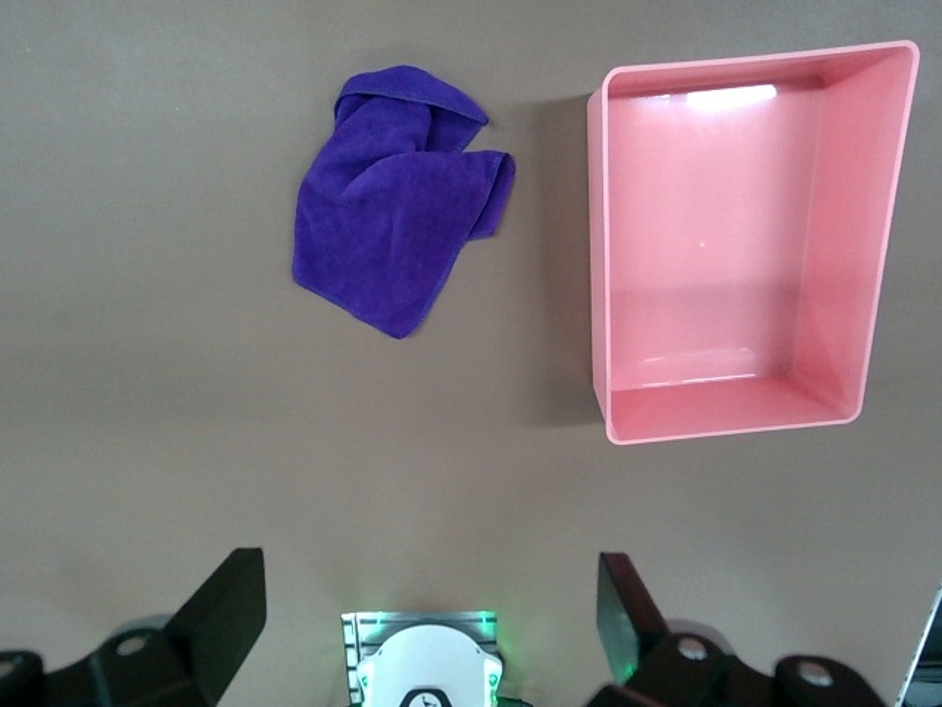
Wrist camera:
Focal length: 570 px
Question: Find the left/right offset of the cloth at pixel column 393, row 195 relative to the tips of the gripper. Measure in centimeters.
Answer: left by 6.0

Question: how far forward must the claw go to be level with the cloth at pixel column 393, row 195
Measure in centimeters. Just the number.
Answer: 37.9

